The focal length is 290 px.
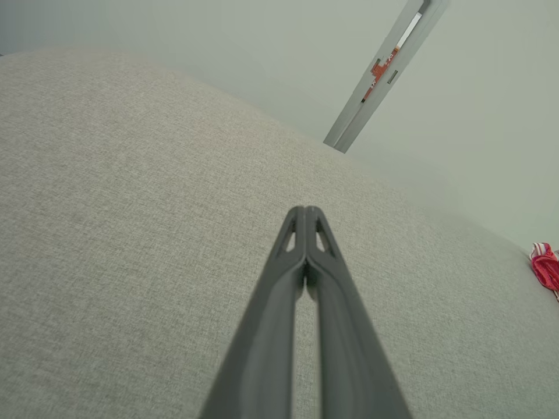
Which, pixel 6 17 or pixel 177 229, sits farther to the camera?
pixel 6 17

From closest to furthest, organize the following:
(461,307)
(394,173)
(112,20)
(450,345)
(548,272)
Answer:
(450,345) → (461,307) → (548,272) → (112,20) → (394,173)

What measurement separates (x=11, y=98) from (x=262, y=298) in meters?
0.33

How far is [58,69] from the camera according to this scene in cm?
32.5

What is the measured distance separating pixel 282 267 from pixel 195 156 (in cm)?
24.5

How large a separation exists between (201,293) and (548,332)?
45.6 centimetres

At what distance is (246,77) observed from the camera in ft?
2.39

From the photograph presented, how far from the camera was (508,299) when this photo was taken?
359 millimetres

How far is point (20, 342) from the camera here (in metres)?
0.15

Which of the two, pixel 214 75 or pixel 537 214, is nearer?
pixel 214 75

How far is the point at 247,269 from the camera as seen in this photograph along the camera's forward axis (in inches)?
9.00

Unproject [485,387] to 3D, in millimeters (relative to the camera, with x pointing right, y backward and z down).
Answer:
(189, -247, 164)

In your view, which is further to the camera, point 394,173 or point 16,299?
point 394,173

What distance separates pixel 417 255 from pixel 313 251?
0.30 metres

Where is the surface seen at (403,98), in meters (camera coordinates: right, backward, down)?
(0.323, -0.708, -0.289)

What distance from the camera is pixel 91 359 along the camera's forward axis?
15.8 centimetres

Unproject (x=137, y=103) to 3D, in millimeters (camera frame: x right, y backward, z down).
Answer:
(-161, -325, -121)

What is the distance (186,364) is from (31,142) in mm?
213

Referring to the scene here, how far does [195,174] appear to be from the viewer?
0.911ft

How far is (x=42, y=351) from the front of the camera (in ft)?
0.50

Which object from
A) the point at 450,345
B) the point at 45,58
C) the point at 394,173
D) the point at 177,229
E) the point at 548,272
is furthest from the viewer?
the point at 394,173

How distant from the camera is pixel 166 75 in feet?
1.36

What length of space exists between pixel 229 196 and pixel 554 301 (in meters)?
0.55
